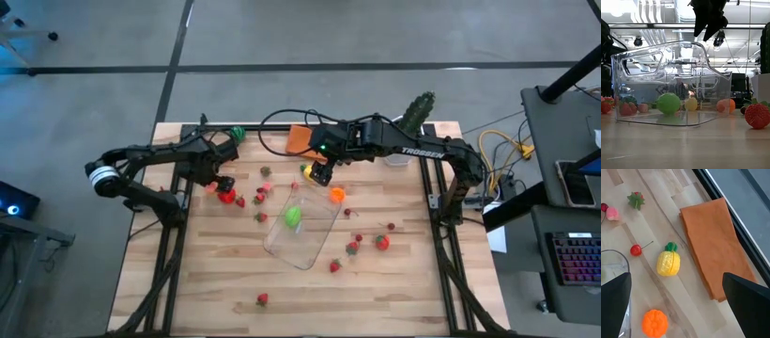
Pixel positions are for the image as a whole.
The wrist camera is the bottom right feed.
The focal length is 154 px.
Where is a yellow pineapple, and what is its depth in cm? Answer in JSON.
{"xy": [667, 263], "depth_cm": 31.1}
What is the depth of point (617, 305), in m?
0.081
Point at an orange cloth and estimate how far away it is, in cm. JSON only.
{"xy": [717, 243], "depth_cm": 37.1}
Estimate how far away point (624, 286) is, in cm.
9.0
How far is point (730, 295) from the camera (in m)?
0.098
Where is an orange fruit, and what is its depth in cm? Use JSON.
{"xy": [655, 323], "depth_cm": 29.1}
